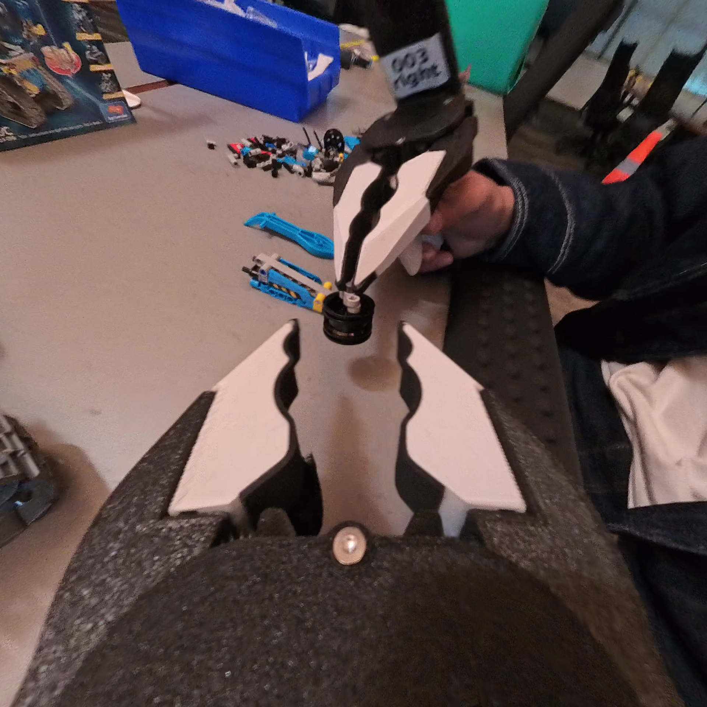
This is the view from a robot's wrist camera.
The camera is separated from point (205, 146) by 37.7 centimeters.
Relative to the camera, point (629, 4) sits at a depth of 413.3 centimeters.
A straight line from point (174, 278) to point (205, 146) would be 25.2 centimeters long.
